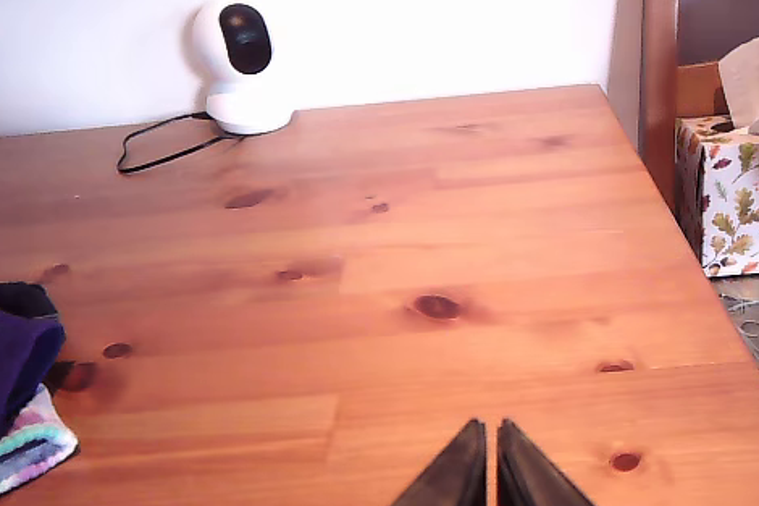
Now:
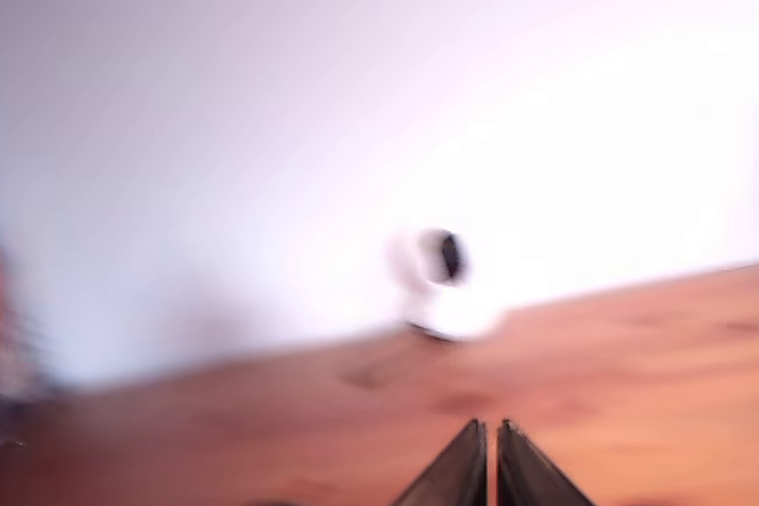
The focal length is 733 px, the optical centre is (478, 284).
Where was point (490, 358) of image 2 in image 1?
[293, 155]
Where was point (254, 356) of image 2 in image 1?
[7, 138]
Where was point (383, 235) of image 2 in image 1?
[171, 3]
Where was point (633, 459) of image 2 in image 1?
[437, 258]
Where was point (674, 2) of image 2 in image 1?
out of view
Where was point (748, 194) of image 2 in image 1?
[581, 8]
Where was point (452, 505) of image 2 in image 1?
on the gripper
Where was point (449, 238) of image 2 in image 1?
[252, 13]
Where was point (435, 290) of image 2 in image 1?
[233, 75]
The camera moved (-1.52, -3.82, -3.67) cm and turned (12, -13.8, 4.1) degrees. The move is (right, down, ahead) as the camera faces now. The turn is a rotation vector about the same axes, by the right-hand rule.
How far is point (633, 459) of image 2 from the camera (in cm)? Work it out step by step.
Same point in image 1: (437, 258)
Lens distortion: small
Corrected for the turn = (437, 258) rotated by (-12, 13.8, -4.1) degrees = (620, 411)
Disparity in y = 411 - 459 = -48 px
Pixels from centre = 411 - 284 = 127 px
Depth = (focal length · move down - pixels from centre · move ahead) / disparity = (733 · (-3.82) - 127 · (-3.67)) / (-48) = (-2800.06 - (-466.09)) / (-48) = -2333.97 / (-48) = 48.6 cm
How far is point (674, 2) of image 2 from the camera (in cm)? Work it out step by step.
Same point in image 1: out of view, so can't triangulate
Estimated depth ≈ 69.3 cm
